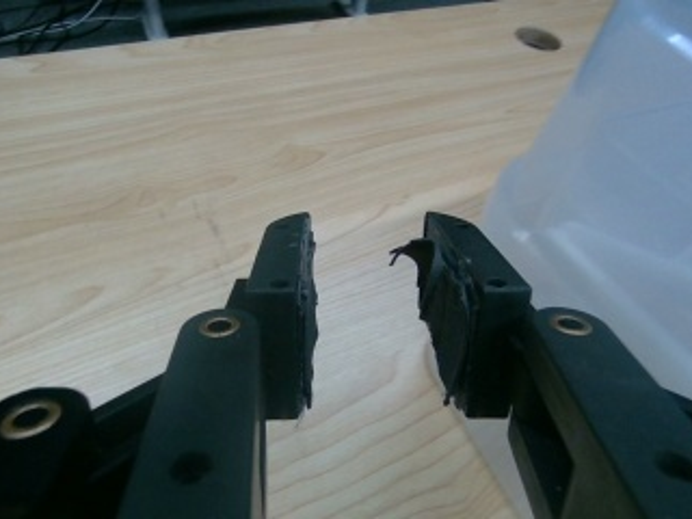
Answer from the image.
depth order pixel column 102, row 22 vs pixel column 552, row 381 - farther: Pixel column 102, row 22.
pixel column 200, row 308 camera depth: 0.25 meters.
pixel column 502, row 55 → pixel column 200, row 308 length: 0.39 meters.
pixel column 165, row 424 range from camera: 0.06 meters.
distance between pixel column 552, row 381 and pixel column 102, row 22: 1.90 meters.
